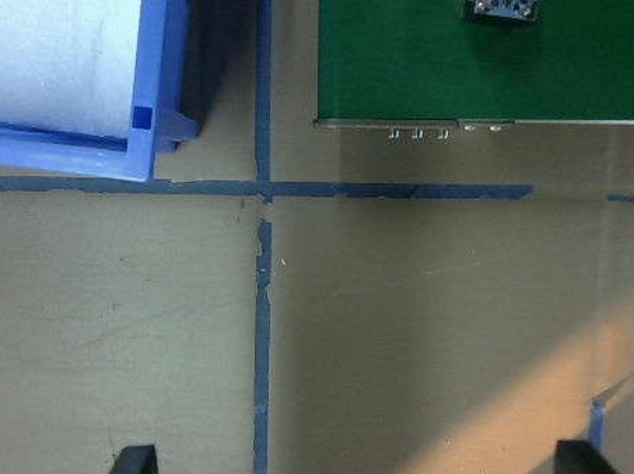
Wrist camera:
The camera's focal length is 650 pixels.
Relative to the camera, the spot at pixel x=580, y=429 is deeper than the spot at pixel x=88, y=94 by 7.7 cm.
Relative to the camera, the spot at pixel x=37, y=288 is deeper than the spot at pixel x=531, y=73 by 7.6 cm.
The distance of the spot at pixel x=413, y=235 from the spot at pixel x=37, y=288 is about 26.3 cm.
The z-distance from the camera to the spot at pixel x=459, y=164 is 44.8 cm.
